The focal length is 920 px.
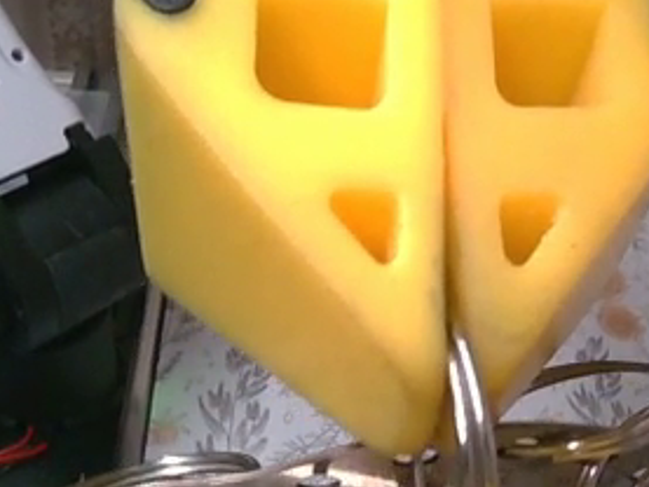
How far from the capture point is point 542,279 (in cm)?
6.8

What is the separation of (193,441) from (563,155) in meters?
0.427

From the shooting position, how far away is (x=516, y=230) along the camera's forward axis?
0.072m

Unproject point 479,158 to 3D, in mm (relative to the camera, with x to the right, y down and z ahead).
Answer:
(12, -7, 70)

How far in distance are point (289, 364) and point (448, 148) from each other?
23 millimetres

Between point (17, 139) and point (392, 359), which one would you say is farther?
point (17, 139)

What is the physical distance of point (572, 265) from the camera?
2.72 inches

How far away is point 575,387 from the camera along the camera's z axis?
0.513 metres

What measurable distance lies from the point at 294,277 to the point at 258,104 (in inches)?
0.52

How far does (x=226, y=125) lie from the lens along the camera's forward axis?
69 millimetres

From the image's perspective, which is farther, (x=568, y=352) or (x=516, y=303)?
(x=568, y=352)

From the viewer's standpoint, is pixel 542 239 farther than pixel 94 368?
No

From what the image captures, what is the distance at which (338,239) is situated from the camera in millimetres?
68

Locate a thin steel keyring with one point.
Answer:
(465, 417)

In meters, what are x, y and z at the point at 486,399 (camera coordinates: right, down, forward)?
(0.012, 0.012, 0.068)

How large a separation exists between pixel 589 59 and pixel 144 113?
3.8cm

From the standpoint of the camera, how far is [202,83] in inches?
2.74

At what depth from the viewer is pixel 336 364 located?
0.073m
